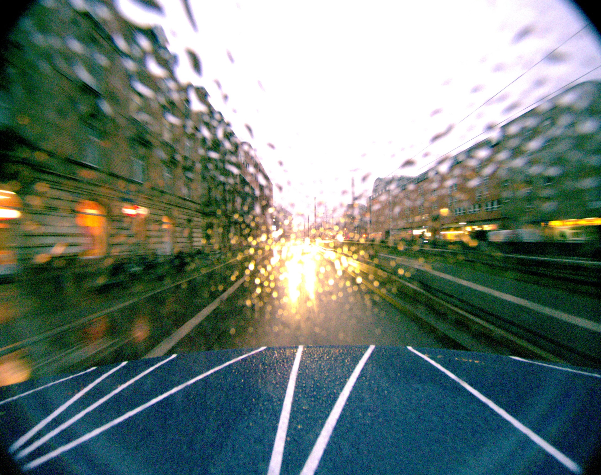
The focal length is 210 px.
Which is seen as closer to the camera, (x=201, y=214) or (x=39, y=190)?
(x=39, y=190)

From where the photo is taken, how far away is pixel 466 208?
155 ft

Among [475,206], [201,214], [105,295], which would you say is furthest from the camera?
[475,206]

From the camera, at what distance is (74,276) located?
9.54m

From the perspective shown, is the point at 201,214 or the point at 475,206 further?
the point at 475,206

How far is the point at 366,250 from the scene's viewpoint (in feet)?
27.9

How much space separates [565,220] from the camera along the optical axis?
29951 millimetres

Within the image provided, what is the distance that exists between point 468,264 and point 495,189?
36.4 meters

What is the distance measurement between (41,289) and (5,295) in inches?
54.0

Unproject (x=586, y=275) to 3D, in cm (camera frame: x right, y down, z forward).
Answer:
(1127, 142, 836)

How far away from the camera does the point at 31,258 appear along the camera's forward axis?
8.28 metres

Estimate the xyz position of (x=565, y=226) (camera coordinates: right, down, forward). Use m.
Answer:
(33.67, -1.72, 26.93)

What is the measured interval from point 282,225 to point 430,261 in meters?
56.8

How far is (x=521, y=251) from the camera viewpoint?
13.2m

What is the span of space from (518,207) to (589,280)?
3432cm

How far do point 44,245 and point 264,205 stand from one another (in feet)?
171

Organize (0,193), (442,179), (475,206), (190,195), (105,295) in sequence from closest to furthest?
(105,295) < (0,193) < (190,195) < (475,206) < (442,179)

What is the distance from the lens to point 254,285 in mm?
7837

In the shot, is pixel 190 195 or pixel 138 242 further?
pixel 190 195

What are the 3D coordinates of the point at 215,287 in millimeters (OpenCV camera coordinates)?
(-3188, 1758, 7801)

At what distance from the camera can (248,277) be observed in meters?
9.63

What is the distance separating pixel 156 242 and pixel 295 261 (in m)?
10.3

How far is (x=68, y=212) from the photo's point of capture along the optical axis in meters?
9.44
